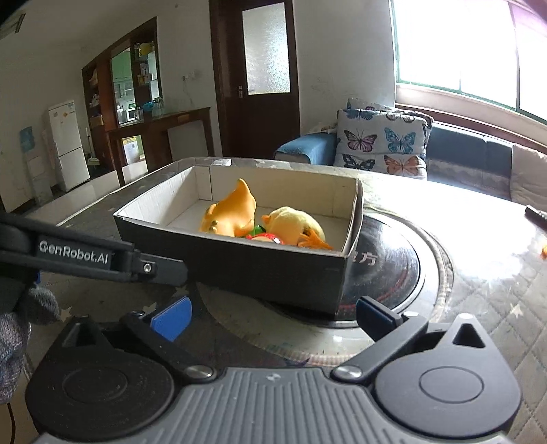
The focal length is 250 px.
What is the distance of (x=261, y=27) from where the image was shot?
72.80 inches

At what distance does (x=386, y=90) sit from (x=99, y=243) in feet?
6.65

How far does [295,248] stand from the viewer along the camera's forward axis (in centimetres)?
20.4

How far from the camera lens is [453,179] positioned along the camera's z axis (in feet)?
4.64

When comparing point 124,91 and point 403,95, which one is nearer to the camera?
point 403,95

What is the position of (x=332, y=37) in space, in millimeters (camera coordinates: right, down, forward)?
(465, -1553, 1468)

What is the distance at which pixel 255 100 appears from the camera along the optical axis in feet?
7.34

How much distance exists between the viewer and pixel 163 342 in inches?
2.69

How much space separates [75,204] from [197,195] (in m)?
3.58

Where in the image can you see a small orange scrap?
[544, 250]

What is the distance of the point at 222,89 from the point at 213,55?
1.273ft

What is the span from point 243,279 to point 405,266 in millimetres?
193

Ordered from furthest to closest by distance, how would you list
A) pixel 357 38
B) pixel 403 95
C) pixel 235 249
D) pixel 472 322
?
1. pixel 403 95
2. pixel 357 38
3. pixel 235 249
4. pixel 472 322

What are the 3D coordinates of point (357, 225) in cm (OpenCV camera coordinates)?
(8.0, -1.2, 23.2)

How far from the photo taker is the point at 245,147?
2491 millimetres

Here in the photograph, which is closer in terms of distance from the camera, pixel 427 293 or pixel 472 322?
pixel 472 322

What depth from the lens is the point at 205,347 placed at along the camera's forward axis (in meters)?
0.20

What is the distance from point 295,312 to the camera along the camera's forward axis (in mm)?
235
